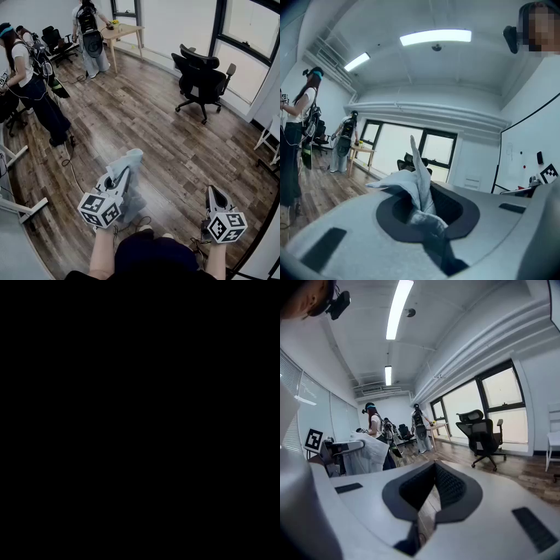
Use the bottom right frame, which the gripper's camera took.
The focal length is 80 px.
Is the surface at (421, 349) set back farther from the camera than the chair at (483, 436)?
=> yes
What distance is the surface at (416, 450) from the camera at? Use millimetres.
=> Around 3010 mm.
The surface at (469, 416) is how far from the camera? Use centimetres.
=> It's 84.4 cm away.
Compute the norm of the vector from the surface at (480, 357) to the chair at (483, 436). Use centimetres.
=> The distance is about 153.3 cm.
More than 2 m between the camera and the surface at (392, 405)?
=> yes
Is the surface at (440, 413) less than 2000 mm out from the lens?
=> no
